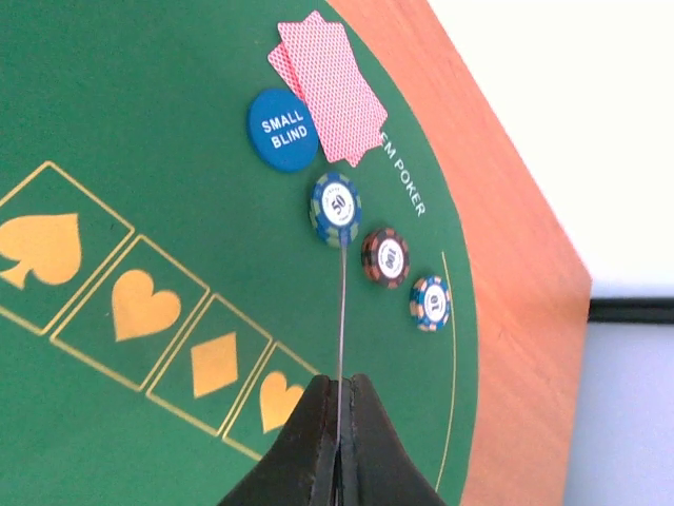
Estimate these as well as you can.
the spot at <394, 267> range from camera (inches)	11
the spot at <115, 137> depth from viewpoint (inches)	7
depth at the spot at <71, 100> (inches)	7
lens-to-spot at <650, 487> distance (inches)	18
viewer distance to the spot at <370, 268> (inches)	11
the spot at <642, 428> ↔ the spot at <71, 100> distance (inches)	26
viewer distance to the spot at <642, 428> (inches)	20
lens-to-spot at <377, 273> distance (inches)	11
